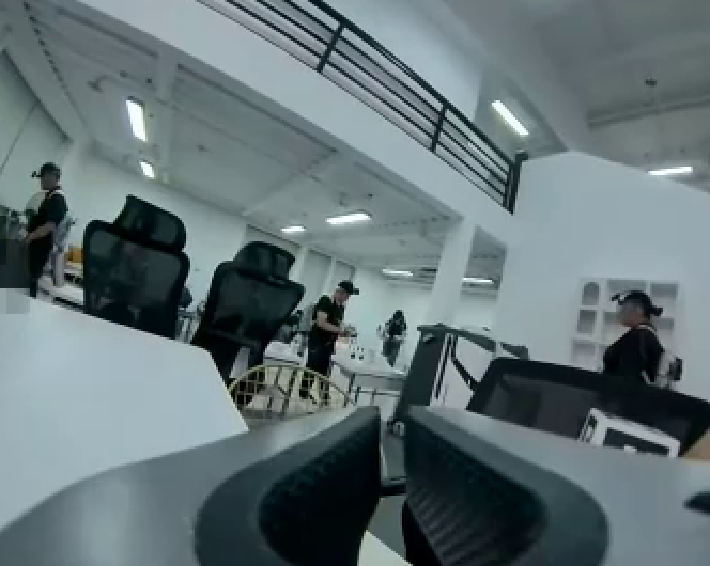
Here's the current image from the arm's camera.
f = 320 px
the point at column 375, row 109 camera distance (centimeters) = 288
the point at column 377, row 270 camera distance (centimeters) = 546
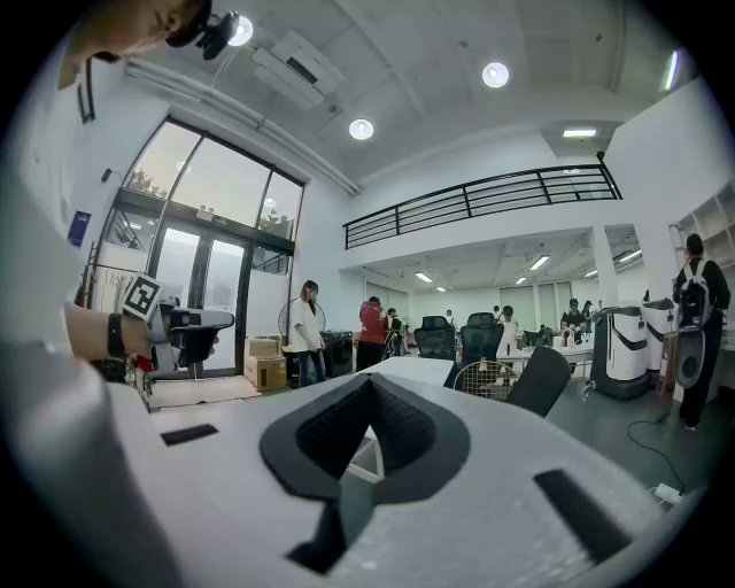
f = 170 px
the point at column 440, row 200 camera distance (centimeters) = 325
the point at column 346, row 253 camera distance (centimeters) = 451
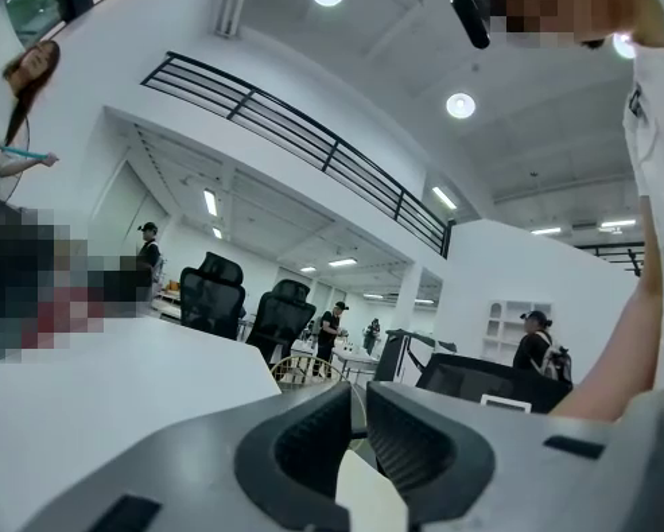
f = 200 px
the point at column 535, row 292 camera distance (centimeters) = 218
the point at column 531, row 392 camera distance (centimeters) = 36
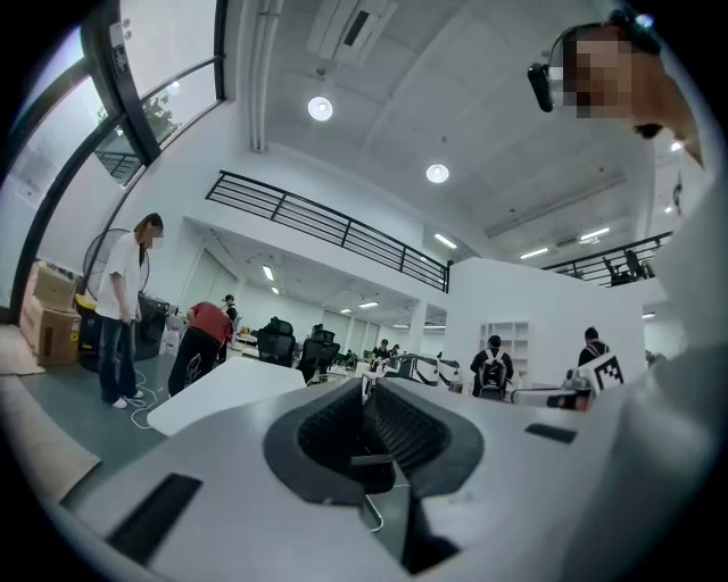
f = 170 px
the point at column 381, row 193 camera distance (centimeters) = 431
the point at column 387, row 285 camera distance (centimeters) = 374
